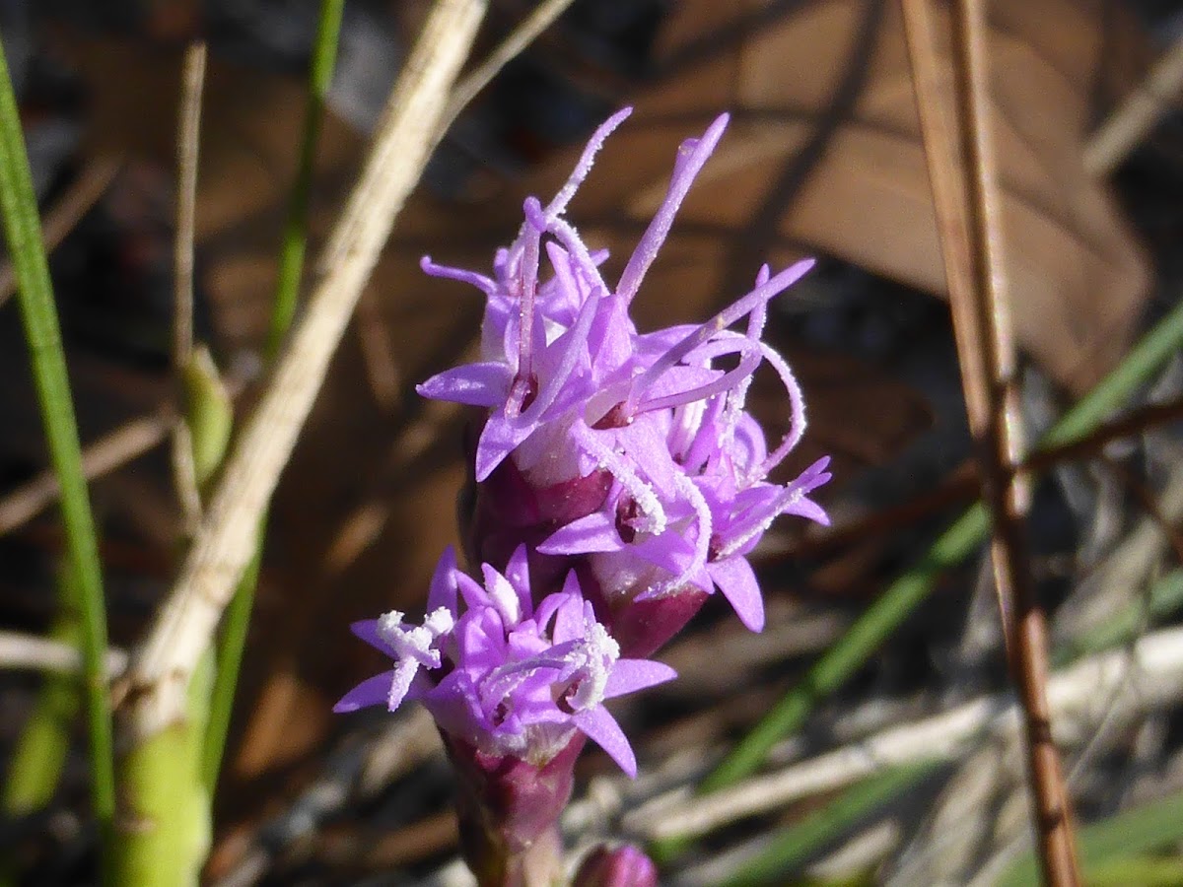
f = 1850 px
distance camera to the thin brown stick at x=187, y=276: 8.8 centimetres.
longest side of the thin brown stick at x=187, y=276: 2.2 centimetres.
